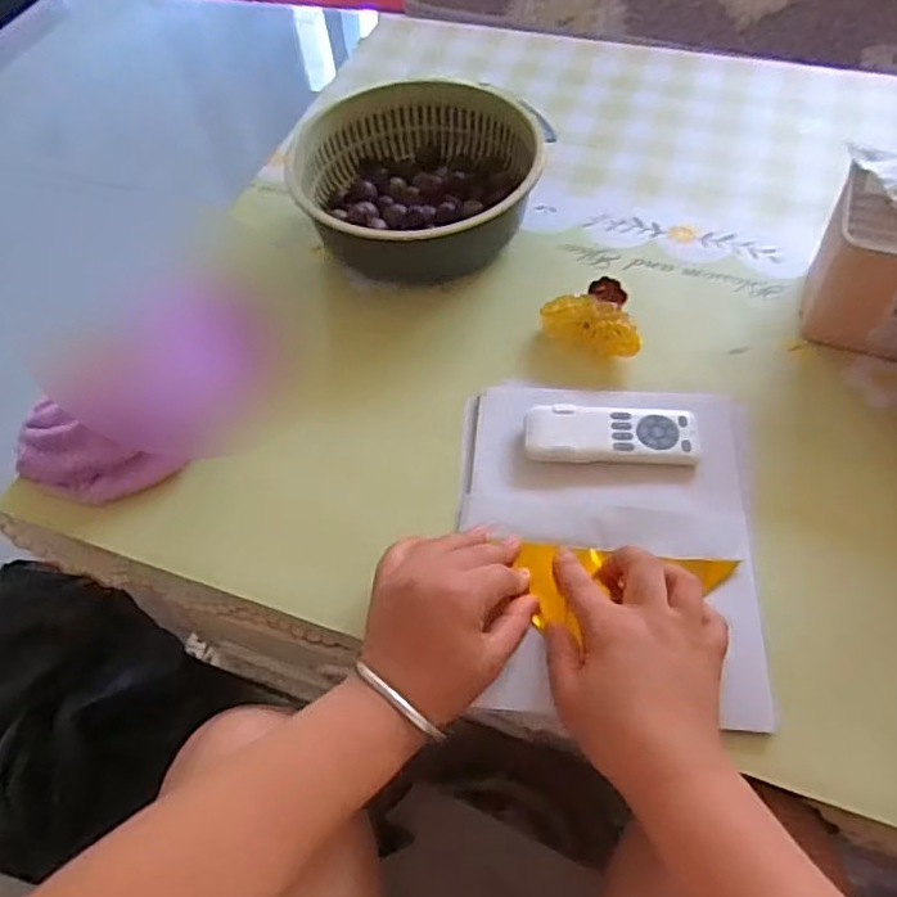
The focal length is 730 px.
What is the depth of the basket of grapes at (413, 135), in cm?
69.3
